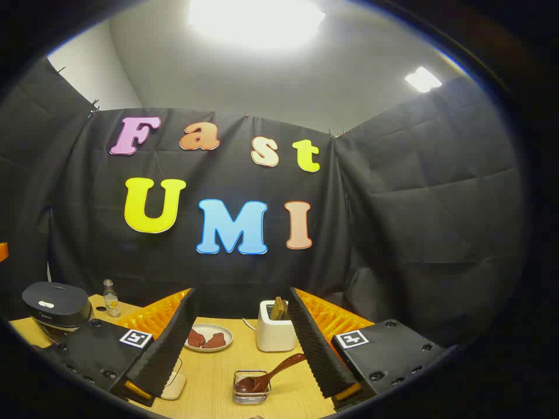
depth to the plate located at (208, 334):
0.507 metres.
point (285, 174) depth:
1.097 metres.
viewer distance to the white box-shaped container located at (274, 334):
0.449 metres.
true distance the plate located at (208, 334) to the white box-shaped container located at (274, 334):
0.267 metres.
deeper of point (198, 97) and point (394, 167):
Point (198, 97).
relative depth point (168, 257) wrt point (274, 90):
-0.953 metres.
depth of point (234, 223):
0.938 metres.
